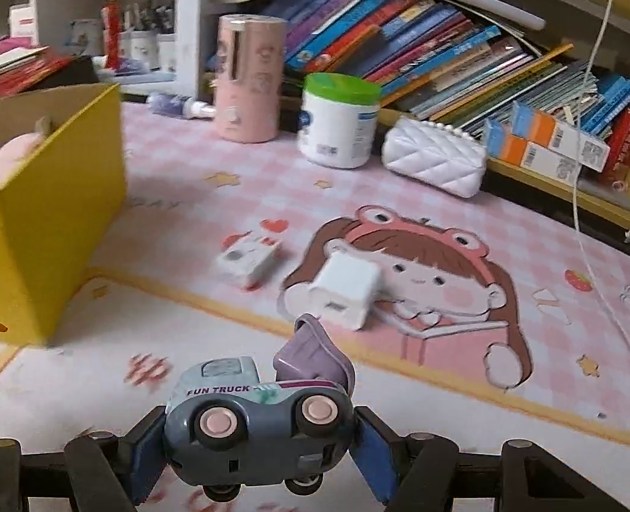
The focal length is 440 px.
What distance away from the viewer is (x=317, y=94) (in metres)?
0.490

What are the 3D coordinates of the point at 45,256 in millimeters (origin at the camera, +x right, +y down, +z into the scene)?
(-167, -4, 244)

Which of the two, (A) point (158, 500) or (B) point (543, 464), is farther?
(A) point (158, 500)

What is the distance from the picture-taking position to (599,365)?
12.96 inches

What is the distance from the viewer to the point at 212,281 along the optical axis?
1.087ft

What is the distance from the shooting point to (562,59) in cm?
52.4

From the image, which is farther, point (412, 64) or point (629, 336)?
point (412, 64)

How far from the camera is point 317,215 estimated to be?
43.3 cm

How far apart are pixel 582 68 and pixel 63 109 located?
2.118 ft

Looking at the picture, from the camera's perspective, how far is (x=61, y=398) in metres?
0.224

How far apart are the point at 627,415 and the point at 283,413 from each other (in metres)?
0.332

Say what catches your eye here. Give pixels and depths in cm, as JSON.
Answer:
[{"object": "white square charger plug", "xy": [348, 289], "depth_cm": 31.1}, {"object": "green-lidded white tub", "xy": [339, 121], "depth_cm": 49.3}, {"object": "purple tipper", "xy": [257, 421], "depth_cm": 10.7}, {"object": "pink cylindrical canister", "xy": [248, 79], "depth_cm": 50.8}, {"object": "white quilted pouch", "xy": [435, 154], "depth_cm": 49.8}, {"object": "small white patterned block", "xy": [248, 262], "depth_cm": 33.3}]

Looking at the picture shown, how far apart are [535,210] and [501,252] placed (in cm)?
17.7

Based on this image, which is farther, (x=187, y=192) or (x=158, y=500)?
(x=187, y=192)

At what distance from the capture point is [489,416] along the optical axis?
0.269 metres

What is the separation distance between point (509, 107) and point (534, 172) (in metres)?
0.098

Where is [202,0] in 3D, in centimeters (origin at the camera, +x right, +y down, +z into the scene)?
(-14.5, -36.6, 54.8)

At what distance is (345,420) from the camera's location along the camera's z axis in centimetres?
11.4
